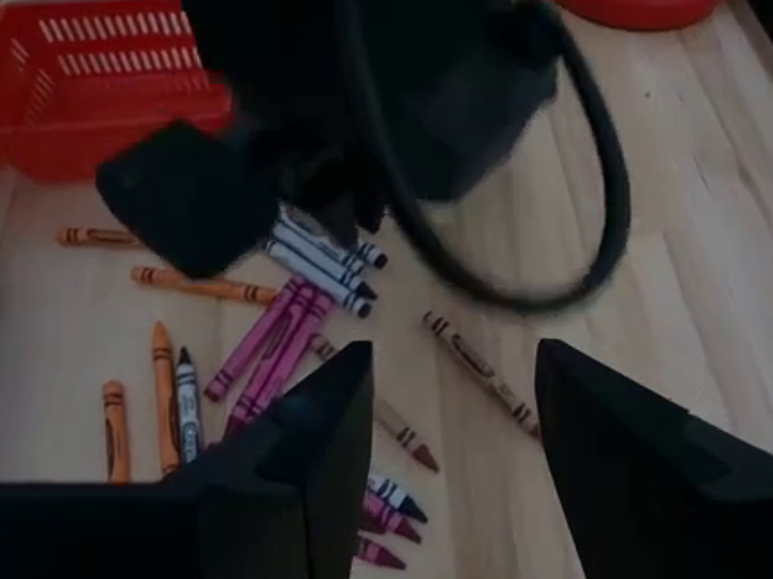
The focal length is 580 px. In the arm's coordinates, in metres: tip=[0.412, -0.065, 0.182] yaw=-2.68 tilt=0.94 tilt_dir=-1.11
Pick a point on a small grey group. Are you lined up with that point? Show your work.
Small grey group: pixel (325, 262)
Where the gripper would land if it went straight down: (427, 530)
Offset right in the picture ~ -0.054 m
Offset up in the picture ~ 0.138 m
Picture right, in the arm's axes = (cos(yaw), sin(yaw)) = (cos(-2.68), sin(-2.68)) = (-0.895, -0.445)
Picture up, in the arm's axes = (-sin(yaw), cos(yaw)) = (0.445, -0.895)
Move = offset right * picture right + offset up * picture up = -0.054 * (-0.895, -0.445) + 0.138 * (0.445, -0.895) = (0.110, -0.099) m
Target = tip + move = (0.412, -0.065) + (0.110, -0.099) = (0.522, -0.164) m
Length of the move = sqrt(0.110**2 + (-0.099)**2) = 0.148 m
Lined up (within 0.02 m)? 0.148 >= 0.02, so no
